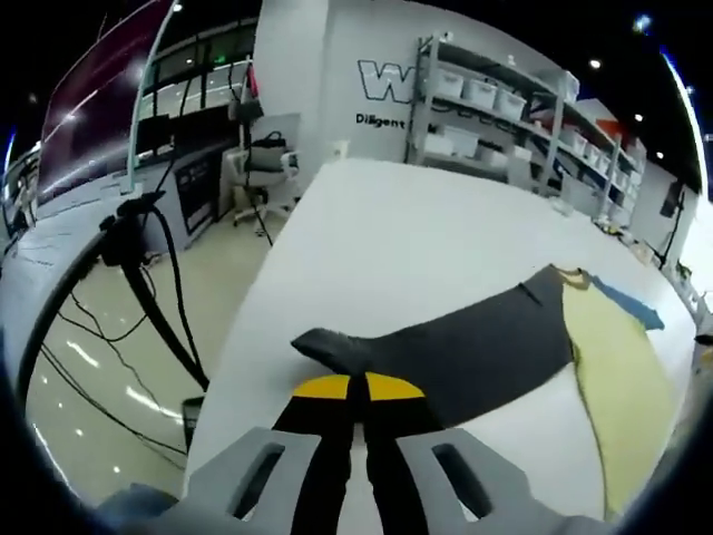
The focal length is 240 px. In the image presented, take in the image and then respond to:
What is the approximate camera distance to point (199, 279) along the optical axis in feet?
4.396

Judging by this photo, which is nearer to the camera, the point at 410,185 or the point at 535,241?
the point at 535,241

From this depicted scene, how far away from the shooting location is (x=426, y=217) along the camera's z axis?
459 mm

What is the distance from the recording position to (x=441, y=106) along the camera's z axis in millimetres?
2031

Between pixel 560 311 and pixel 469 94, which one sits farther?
pixel 469 94

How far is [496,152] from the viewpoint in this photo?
6.180 feet

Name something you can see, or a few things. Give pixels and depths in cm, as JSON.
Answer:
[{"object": "grey sleeve", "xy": [446, 357], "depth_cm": 19.8}]

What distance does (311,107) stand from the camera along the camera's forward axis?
1827 mm

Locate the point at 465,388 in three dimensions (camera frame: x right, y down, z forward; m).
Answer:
(0.090, 0.105, 0.171)

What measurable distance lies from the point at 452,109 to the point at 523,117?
1.013m

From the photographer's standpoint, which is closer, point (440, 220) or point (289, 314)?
point (289, 314)

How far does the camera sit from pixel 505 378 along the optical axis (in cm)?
17.6

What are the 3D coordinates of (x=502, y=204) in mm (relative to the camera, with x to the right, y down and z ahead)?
(457, -200, 646)

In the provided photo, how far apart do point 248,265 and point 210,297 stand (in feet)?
1.196

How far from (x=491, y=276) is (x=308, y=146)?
221.7cm

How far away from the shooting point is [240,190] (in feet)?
6.826

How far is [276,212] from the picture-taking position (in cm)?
194.1

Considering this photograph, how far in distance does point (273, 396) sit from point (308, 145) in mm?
2322
